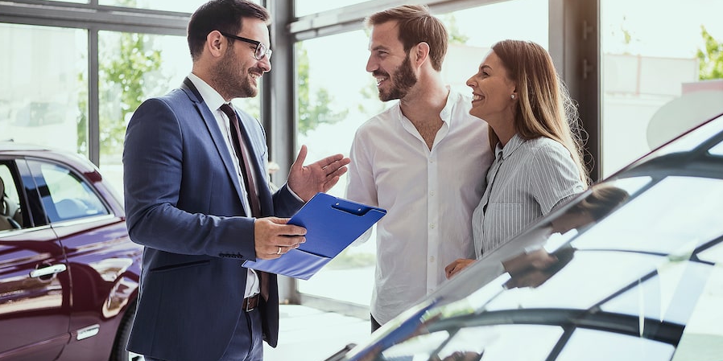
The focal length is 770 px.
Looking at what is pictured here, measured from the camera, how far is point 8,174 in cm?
364

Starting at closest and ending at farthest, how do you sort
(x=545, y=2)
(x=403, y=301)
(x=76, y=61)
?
1. (x=403, y=301)
2. (x=545, y=2)
3. (x=76, y=61)

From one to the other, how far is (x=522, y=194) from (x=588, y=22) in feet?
8.69

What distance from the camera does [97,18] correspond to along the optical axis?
6160mm

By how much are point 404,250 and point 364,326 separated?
12.3ft

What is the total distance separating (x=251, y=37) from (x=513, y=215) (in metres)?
0.87

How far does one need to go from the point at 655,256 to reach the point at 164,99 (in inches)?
50.3

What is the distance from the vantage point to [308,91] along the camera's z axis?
676cm

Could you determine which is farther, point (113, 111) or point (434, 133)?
point (113, 111)

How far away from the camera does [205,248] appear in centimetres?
178

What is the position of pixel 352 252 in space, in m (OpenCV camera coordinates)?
(-0.08, 0.60, 6.42)

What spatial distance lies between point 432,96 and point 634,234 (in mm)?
1356

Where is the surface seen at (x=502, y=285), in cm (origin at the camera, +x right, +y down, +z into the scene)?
(20, 15, 107)

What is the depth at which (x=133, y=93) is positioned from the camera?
6.40 m

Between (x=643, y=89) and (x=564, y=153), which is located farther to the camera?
(x=643, y=89)

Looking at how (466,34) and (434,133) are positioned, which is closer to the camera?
(434,133)

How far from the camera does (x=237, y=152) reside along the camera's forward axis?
2068 mm

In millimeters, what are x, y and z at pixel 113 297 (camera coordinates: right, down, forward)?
(-1216, 573, 3789)

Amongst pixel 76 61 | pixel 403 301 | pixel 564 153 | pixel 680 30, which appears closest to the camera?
pixel 564 153

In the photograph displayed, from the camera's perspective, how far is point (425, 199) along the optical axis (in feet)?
7.25

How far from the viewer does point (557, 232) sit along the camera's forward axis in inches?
44.4

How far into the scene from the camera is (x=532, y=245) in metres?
1.14

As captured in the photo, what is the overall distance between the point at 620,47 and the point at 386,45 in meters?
2.19
